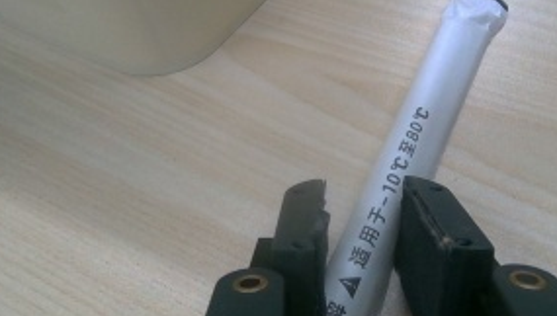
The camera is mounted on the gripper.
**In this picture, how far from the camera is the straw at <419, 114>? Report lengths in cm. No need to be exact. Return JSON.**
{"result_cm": 13}

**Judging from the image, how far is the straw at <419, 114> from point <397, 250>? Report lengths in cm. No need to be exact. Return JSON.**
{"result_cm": 5}

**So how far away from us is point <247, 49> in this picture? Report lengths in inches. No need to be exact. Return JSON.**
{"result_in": 6}

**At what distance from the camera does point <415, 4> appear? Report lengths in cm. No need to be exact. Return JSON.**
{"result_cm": 16}

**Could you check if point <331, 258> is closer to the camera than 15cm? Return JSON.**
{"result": true}

